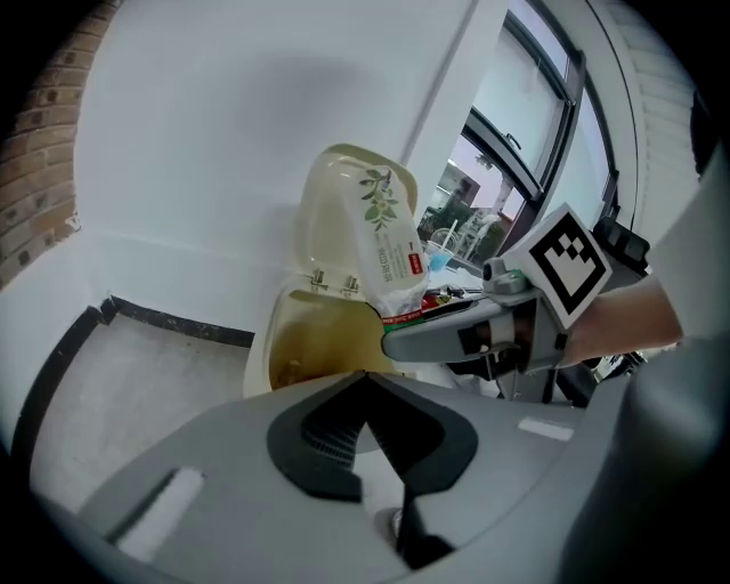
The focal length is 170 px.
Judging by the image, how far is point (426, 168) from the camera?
12.82 inches

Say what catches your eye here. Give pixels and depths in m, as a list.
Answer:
- bottle [384,234]: 0.142 m

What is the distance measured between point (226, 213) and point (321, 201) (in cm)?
24.8

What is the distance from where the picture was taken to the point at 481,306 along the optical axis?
12.4cm

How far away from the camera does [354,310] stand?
0.380 m

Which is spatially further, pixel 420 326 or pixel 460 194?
pixel 460 194

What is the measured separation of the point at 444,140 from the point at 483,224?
757 mm

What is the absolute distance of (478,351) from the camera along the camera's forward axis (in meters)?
0.112

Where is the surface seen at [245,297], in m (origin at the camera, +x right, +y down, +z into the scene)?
(-0.325, 0.022, 0.415)

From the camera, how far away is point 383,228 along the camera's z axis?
5.59 inches

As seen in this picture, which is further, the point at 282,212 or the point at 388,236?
the point at 282,212

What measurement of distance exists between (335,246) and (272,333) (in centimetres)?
18.0

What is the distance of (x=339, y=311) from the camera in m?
0.383

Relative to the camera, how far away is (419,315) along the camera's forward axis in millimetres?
151

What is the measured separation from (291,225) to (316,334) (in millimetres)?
265

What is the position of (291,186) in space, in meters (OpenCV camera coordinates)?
(-0.155, -0.216, 0.315)

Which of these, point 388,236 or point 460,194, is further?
point 460,194

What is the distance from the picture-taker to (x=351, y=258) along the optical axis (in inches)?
12.64
